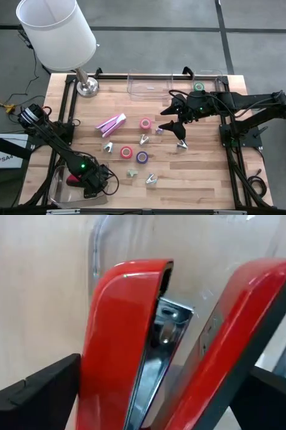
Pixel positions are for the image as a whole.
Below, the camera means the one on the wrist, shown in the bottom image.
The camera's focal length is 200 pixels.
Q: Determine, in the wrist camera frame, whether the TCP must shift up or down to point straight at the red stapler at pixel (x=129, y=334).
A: up
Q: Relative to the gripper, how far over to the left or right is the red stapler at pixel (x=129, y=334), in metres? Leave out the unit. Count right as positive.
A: -0.010
